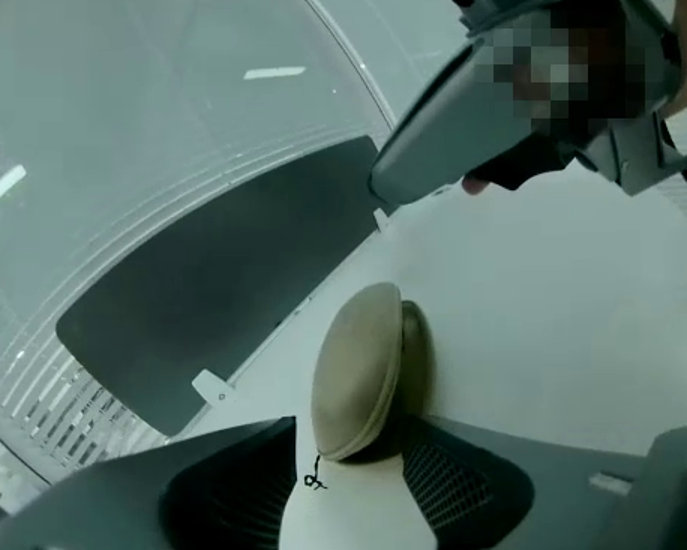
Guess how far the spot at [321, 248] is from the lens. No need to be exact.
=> Around 0.48 metres.
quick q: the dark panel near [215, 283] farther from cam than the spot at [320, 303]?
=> no
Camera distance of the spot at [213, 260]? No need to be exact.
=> It's about 0.33 metres away.
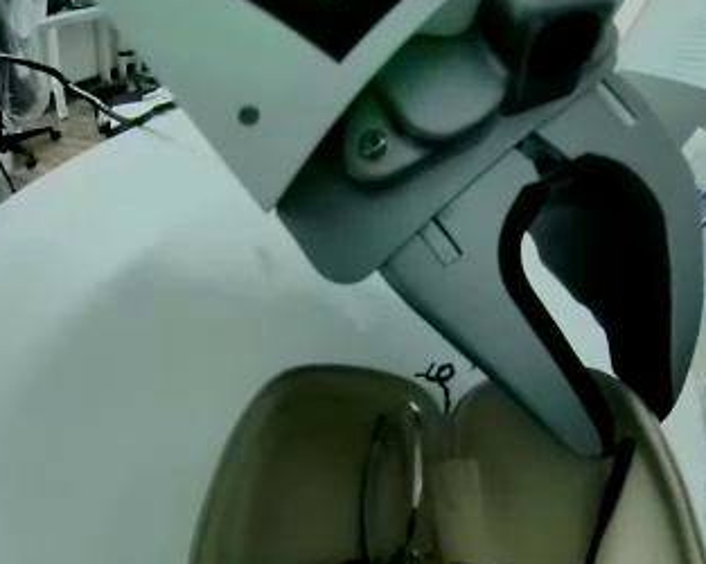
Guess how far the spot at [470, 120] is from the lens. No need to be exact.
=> Around 0.09 metres.
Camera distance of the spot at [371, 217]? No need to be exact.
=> It's about 0.11 metres away.
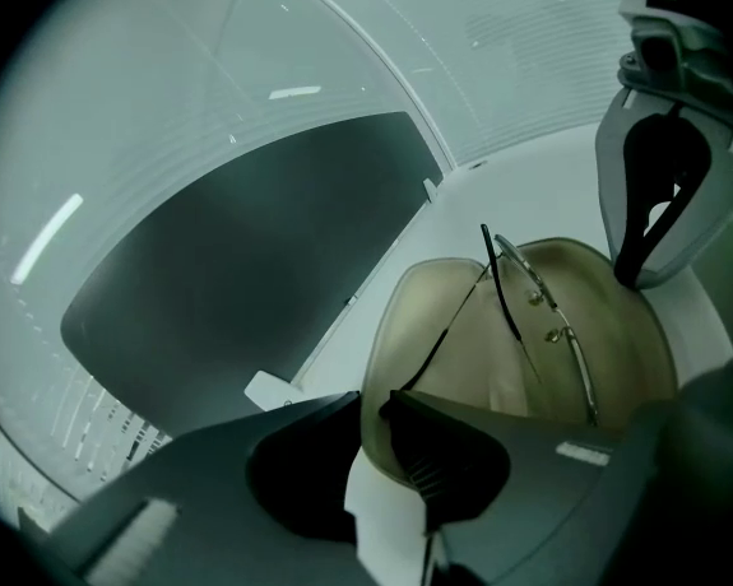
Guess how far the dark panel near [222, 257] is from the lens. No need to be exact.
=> Around 0.17 metres.
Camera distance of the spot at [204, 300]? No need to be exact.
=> It's about 0.16 metres away.
